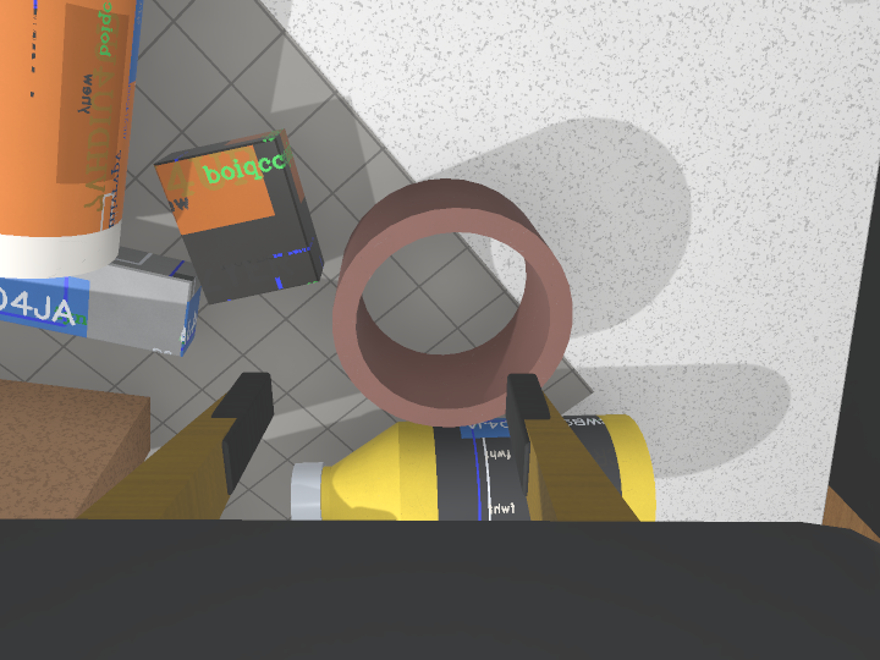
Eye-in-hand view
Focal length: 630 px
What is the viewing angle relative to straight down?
26°.
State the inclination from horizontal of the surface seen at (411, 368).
90°.
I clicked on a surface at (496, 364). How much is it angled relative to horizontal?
90°.
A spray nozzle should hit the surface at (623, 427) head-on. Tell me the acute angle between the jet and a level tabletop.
0°.
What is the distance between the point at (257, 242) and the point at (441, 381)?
99 mm.
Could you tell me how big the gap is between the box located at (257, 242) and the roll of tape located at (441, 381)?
7 mm.
